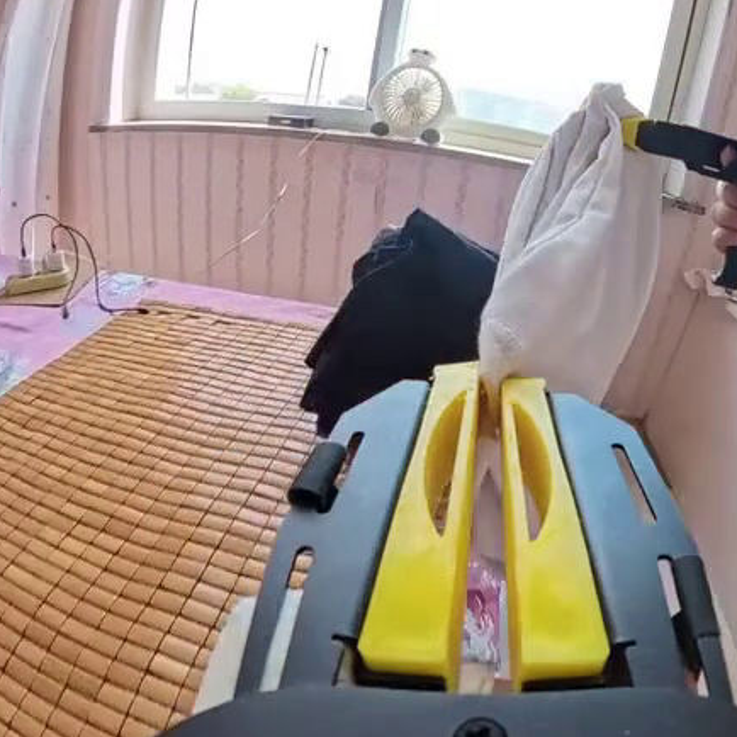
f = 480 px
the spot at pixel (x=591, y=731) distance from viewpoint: 4 centimeters
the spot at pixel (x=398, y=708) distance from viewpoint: 5 centimeters
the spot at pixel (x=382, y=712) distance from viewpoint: 5 centimeters
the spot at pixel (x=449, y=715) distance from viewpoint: 5 centimeters
